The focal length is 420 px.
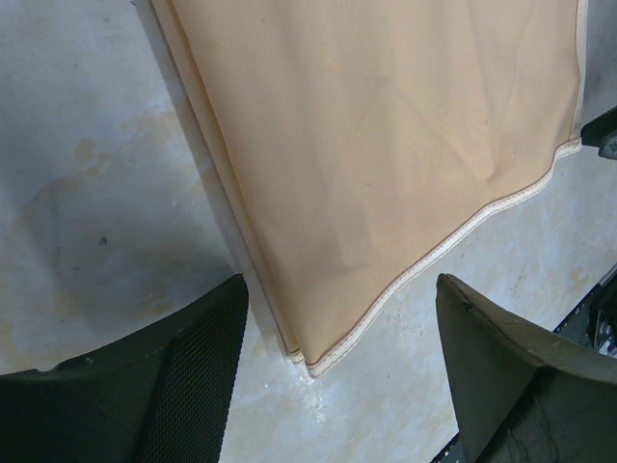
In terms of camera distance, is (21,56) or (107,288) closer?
(21,56)

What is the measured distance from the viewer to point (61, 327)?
12.5 cm

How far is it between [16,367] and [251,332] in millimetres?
73

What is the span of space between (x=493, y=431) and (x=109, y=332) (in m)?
0.112

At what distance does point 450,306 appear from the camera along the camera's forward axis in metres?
0.125

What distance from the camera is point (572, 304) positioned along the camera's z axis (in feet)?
1.220

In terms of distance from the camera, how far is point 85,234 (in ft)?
0.400

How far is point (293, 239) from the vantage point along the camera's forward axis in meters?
0.155

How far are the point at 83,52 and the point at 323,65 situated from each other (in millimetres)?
75

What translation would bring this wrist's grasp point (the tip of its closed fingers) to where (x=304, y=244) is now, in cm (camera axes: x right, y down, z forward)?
(-1.3, -1.4, 1.0)

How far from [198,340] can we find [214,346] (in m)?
0.013

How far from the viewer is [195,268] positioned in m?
0.144

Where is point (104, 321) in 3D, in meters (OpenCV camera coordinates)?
(-0.062, 0.028, 0.132)

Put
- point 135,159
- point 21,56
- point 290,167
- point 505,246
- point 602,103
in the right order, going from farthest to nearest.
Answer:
point 602,103
point 505,246
point 290,167
point 135,159
point 21,56

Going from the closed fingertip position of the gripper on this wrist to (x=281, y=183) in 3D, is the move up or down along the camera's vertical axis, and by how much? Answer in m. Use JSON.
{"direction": "up", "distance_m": 0.036}

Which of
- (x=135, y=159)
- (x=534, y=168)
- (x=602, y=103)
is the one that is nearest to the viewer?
(x=135, y=159)

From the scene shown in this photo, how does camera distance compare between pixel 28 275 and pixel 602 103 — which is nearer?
pixel 28 275

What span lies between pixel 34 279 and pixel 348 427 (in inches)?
6.54

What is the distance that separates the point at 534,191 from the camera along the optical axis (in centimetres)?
25.1

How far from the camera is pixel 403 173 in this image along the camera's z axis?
18.5 cm

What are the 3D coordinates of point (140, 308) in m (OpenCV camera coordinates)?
(-0.053, 0.024, 0.137)

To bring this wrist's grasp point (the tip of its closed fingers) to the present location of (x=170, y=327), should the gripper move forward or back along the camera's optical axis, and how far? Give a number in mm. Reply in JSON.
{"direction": "back", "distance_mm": 51}

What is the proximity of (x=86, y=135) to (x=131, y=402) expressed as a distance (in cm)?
7.7

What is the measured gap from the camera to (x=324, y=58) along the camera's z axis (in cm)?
14.9

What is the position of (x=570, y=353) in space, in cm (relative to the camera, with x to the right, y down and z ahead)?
(5.0, 2.3, 7.5)

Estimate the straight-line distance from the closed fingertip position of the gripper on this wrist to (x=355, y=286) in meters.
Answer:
0.033
